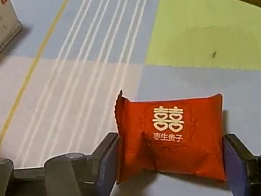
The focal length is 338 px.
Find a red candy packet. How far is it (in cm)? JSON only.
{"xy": [171, 139], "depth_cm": 13.3}
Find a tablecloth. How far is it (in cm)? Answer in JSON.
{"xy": [92, 2], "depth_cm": 25.9}
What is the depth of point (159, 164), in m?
0.138
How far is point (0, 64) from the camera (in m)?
0.220
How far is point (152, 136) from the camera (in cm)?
13.3
